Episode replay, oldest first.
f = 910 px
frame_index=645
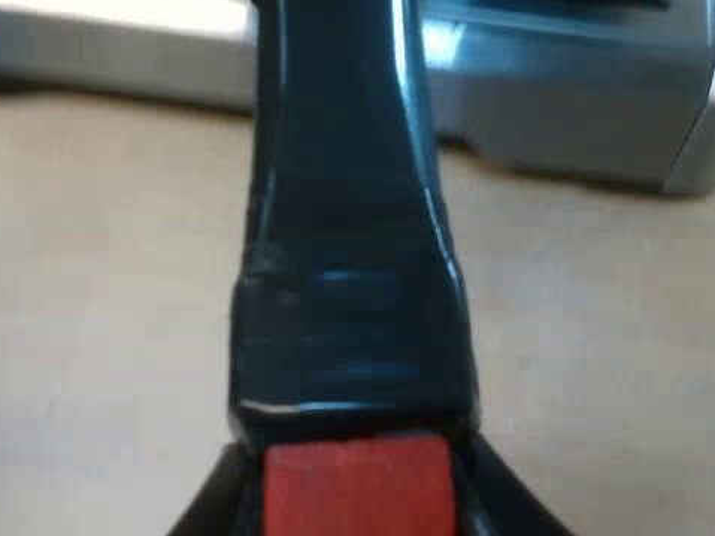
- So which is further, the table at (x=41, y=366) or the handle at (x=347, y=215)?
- The table
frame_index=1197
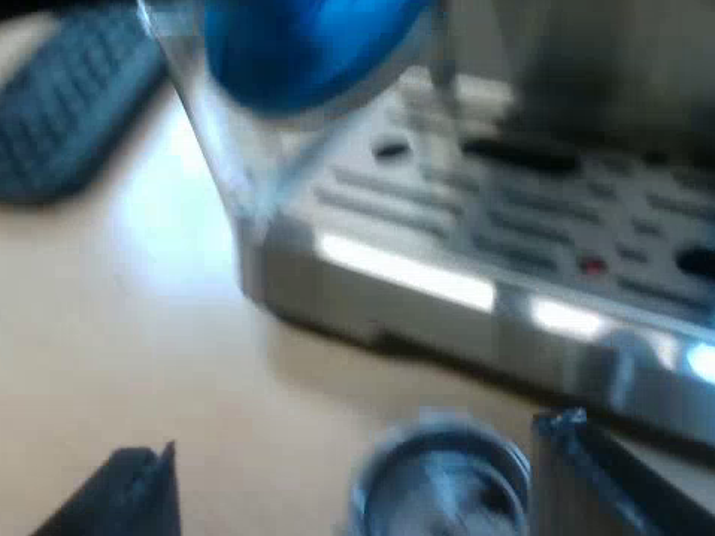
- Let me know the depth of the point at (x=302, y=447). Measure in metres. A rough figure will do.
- Roughly 0.38 m
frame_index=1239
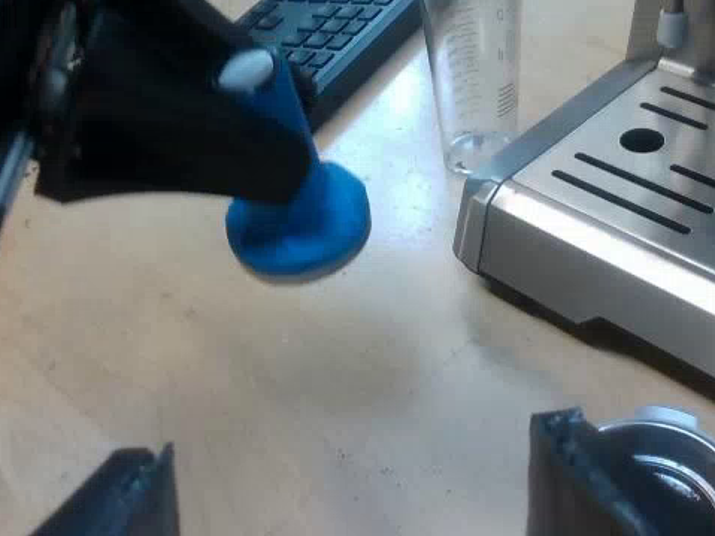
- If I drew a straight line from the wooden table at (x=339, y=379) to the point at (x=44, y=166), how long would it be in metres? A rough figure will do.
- Roughly 0.19 m
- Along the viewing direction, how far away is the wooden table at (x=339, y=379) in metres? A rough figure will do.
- Roughly 0.41 m
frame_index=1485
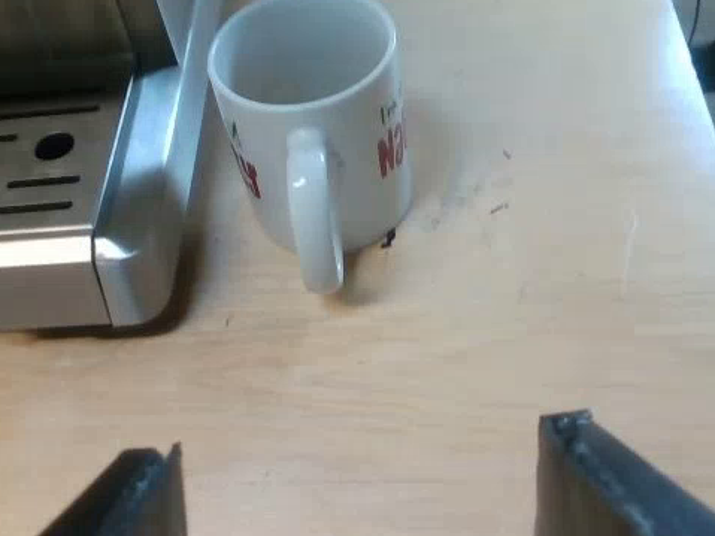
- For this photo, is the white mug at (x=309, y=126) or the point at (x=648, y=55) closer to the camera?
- The white mug at (x=309, y=126)
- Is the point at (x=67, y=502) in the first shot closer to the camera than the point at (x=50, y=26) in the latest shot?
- Yes
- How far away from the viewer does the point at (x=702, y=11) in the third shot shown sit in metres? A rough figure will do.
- Roughly 0.42 m
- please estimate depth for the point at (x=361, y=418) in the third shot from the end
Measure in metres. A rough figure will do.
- Roughly 0.39 m
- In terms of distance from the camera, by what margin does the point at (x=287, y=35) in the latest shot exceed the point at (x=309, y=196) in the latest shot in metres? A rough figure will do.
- Roughly 0.06 m
